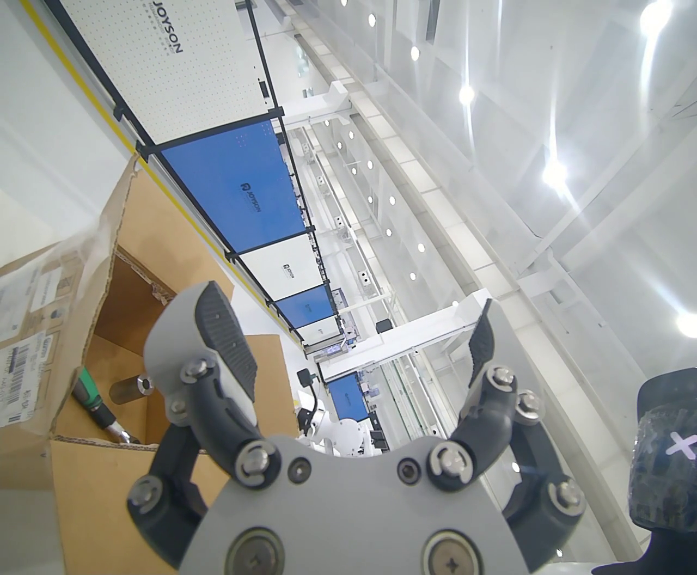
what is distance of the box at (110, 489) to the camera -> 0.20 m.
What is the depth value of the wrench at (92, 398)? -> 0.35 m.
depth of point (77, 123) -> 1.36 m.
